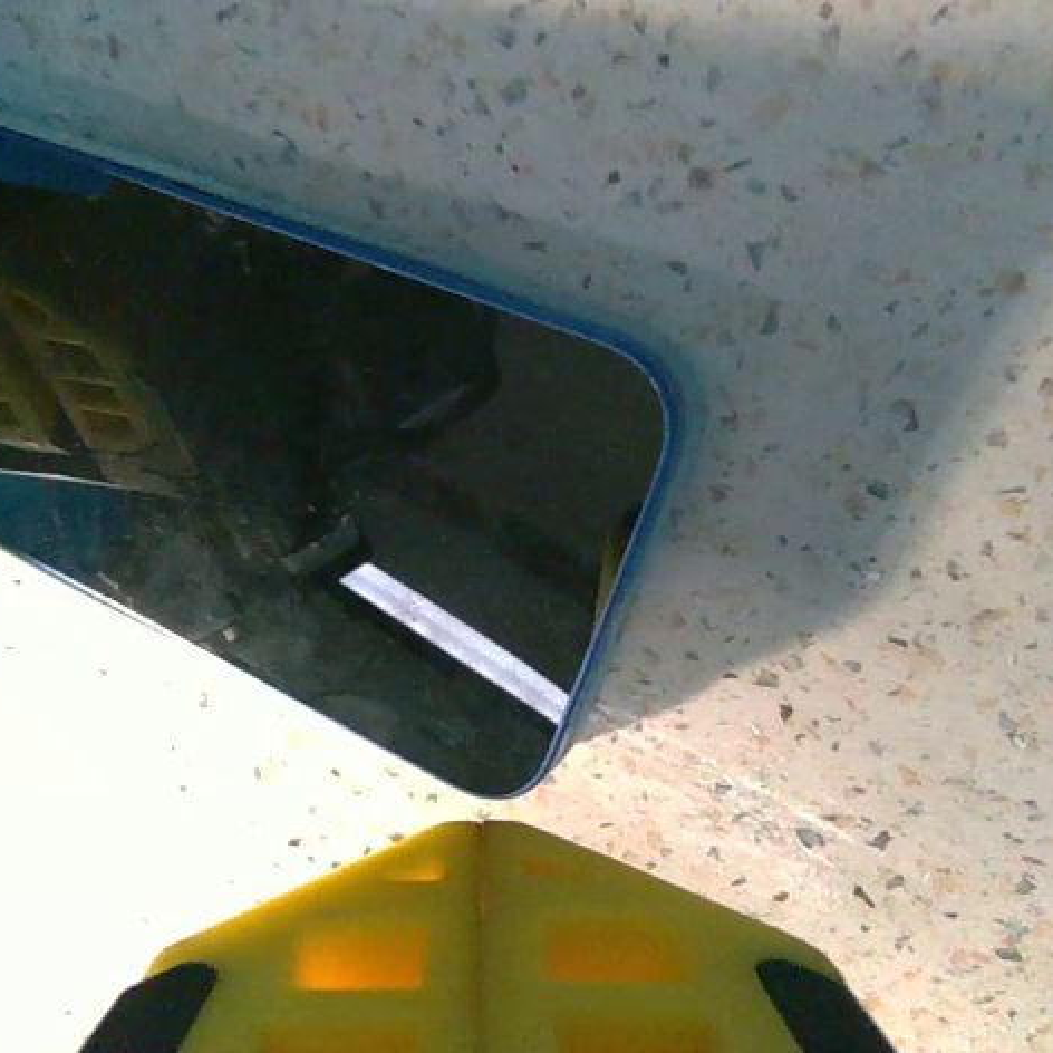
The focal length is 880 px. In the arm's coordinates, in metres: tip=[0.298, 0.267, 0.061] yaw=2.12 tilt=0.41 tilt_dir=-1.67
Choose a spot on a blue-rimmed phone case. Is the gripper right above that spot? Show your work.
Blue-rimmed phone case: at (643, 422)
Where the gripper would land: (573, 713)
Offset right in the picture: about 0.010 m
Offset up in the picture: about 0.045 m
Picture right, in the arm's axes = (cos(yaw), sin(yaw)) = (cos(2.12), sin(2.12)) = (-0.522, 0.853)
Picture up, in the arm's axes = (-sin(yaw), cos(yaw)) = (-0.853, -0.522)
Move = offset right * picture right + offset up * picture up = 0.010 * (-0.522, 0.853) + 0.045 * (-0.853, -0.522) = (-0.044, -0.015) m
Goal = tip + move = (0.298, 0.267) + (-0.044, -0.015) = (0.254, 0.252) m
Distance to move = sqrt((-0.044)^2 + (-0.015)^2) = 0.046 m
Lined up (within 0.02 m)? 0.046 >= 0.02, so no
